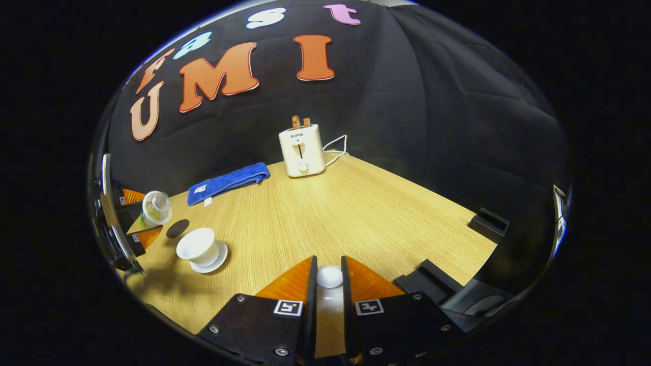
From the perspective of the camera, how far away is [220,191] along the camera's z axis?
51.9 centimetres

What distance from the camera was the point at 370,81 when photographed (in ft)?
2.15

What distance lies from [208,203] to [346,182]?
0.46m

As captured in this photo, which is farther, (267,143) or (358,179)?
(267,143)

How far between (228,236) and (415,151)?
88.4cm

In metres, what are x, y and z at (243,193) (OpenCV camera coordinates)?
(-0.267, 0.021, 0.488)

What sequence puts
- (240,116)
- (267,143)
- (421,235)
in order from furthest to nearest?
(267,143), (240,116), (421,235)

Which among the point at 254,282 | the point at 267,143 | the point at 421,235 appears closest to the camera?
the point at 254,282

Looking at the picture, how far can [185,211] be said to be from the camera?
1.348 feet

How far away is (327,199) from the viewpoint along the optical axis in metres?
0.38

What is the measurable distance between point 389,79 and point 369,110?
23.8cm

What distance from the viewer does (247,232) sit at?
0.29m

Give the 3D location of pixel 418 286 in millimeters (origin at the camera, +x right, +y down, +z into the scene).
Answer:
(102, 122, 123)

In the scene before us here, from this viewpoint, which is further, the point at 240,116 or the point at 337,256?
the point at 240,116

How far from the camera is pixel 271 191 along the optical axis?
46.9 cm

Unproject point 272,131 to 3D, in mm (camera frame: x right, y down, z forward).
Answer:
(-239, -297, 682)

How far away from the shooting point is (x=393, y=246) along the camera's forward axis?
20.6 cm

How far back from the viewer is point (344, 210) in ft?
1.04

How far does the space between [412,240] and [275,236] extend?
0.23 meters

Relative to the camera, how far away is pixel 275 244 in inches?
9.74

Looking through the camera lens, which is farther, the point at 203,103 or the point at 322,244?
the point at 203,103

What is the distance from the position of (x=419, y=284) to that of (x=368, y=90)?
90.8 cm

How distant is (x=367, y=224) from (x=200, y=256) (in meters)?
0.28
